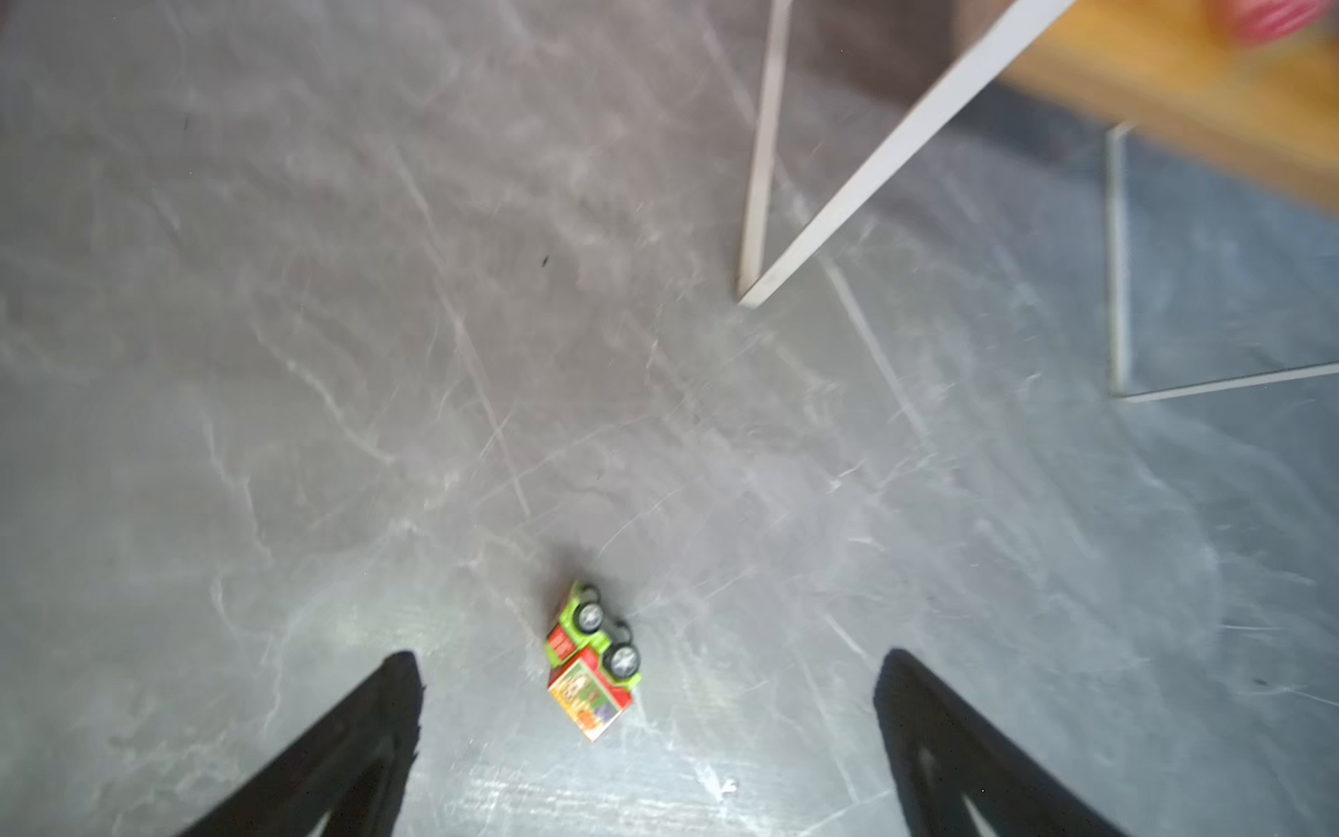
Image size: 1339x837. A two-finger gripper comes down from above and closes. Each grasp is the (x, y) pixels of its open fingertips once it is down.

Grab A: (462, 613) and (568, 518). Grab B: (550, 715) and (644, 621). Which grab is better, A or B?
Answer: B

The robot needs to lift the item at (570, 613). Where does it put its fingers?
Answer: [[533, 701], [632, 599]]

